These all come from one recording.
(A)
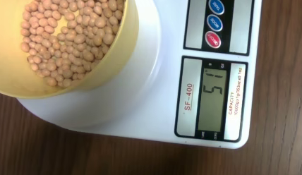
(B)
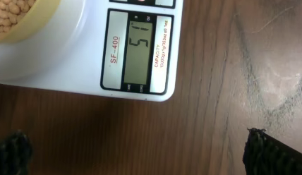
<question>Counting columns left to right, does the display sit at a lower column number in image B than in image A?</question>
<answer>Yes</answer>
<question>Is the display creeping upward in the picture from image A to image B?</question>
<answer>Yes</answer>
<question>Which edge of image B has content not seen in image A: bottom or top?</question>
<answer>Bottom</answer>
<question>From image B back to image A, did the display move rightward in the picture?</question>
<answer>Yes</answer>
